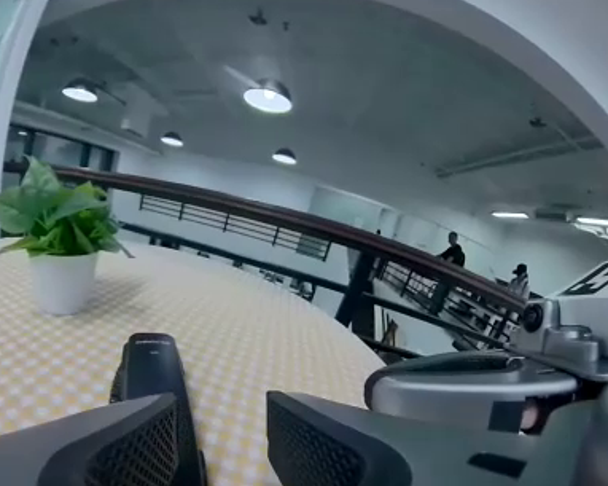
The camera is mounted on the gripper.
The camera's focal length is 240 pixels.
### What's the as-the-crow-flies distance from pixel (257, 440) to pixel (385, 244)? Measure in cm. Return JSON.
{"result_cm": 83.6}

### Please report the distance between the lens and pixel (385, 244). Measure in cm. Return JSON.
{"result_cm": 92.4}

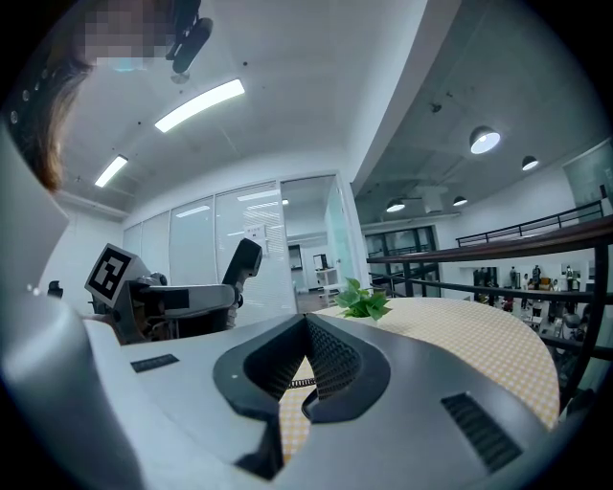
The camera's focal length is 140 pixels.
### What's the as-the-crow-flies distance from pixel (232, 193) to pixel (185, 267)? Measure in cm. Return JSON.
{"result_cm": 146.2}

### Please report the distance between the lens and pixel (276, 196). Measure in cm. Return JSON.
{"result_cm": 206.2}

